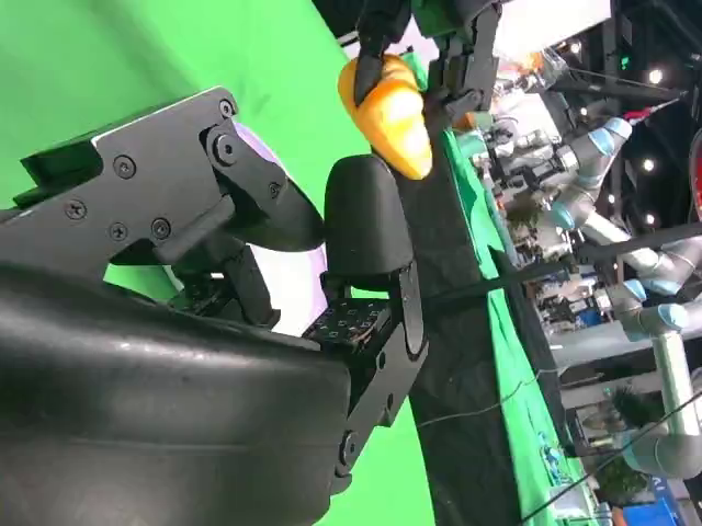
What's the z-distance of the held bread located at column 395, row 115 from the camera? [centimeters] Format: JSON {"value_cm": 27.8}
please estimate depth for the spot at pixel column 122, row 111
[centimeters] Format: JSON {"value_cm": 26.3}
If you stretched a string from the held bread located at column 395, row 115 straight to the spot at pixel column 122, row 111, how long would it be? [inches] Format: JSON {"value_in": 6.7}
